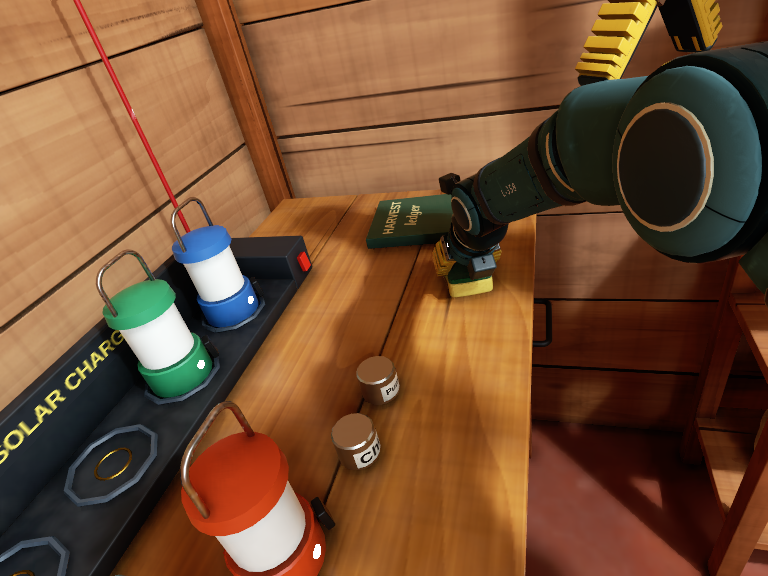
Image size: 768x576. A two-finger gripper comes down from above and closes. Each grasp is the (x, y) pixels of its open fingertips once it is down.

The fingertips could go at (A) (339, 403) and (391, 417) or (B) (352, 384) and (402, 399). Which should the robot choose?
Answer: B

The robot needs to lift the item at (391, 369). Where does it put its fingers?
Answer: [[353, 394], [406, 379]]

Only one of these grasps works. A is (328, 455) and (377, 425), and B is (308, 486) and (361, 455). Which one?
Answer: A

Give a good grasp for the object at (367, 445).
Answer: [[329, 460], [387, 436]]

